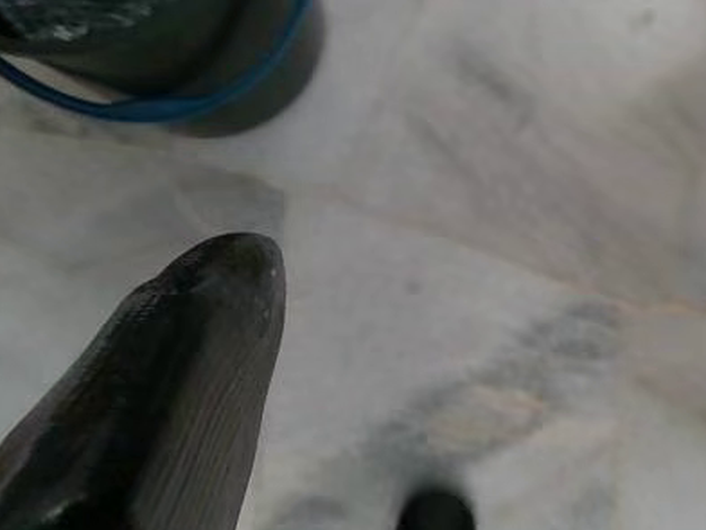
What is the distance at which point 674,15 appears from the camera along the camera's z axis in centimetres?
67.7

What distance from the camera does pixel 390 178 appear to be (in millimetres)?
697

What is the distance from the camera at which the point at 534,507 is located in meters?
0.632

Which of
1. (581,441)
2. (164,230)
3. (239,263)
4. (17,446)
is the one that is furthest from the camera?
(164,230)

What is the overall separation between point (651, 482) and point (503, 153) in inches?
12.68

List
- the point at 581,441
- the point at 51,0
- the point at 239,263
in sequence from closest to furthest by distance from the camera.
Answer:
the point at 239,263
the point at 51,0
the point at 581,441

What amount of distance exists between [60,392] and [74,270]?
2.368 feet

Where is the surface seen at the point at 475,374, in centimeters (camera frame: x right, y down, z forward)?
(11.0, 10.0, 65.6)

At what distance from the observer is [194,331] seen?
2.81 inches

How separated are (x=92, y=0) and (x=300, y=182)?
242 mm

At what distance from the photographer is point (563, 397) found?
640 millimetres

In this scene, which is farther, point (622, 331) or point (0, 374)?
point (0, 374)

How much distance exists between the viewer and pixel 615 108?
671 mm

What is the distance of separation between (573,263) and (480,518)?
0.240 m

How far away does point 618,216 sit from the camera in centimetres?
65.5

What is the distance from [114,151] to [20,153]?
4.02 inches

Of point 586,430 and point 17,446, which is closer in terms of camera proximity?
point 17,446

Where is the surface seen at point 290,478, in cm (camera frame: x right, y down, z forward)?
(-5.5, 19.1, 67.1)

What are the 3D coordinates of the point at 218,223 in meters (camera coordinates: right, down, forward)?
(-0.132, -0.040, 0.722)

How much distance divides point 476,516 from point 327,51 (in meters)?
0.463

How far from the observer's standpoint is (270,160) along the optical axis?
72.1 cm

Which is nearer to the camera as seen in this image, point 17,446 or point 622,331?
point 17,446

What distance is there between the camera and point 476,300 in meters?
0.665
